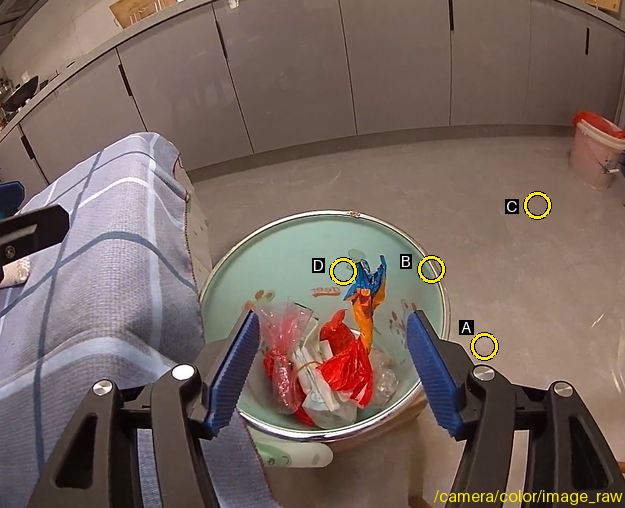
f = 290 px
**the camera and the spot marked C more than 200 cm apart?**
no

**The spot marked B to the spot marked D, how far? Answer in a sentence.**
The distance of the spot marked B from the spot marked D is about 13.4 cm.

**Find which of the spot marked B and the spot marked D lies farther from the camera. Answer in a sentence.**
Seen from the camera, of the spot marked B and the spot marked D the further one is the spot marked D.

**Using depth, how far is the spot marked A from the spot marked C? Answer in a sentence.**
The direct distance between the spot marked A and the spot marked C works out to 58.4 cm.

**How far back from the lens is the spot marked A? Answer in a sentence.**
The distance between the lens and the spot marked A is 53.8 cm.

